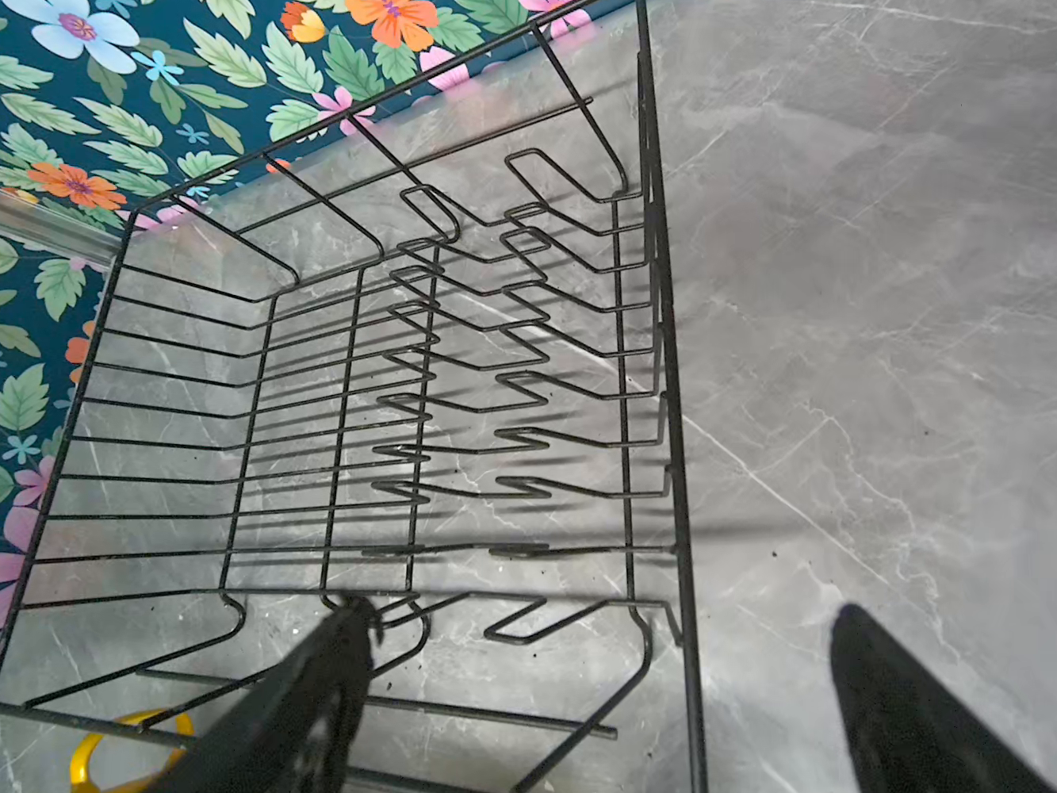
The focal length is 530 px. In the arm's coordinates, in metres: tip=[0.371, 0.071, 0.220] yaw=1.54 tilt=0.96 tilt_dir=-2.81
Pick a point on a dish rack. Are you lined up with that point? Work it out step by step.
Dish rack: at (375, 407)
Going straight down, the gripper lands at: (776, 588)
Error right in the picture ≈ -0.281 m
Error up in the picture ≈ 0.117 m
Picture right, in the arm's axes = (cos(yaw), sin(yaw)) = (cos(1.54), sin(1.54)) = (0.031, 1.000)
Picture up, in the arm's axes = (-sin(yaw), cos(yaw)) = (-1.000, 0.031)
Move = error right · picture right + error up · picture up = -0.281 · (0.031, 1.000) + 0.117 · (-1.000, 0.031) = (-0.126, -0.277) m
Goal = tip + move = (0.371, 0.071) + (-0.126, -0.277) = (0.245, -0.206) m
Distance to move = √((-0.126)² + (-0.277)²) = 0.304 m
Lined up (within 0.02 m)? 0.304 ≥ 0.02, so no
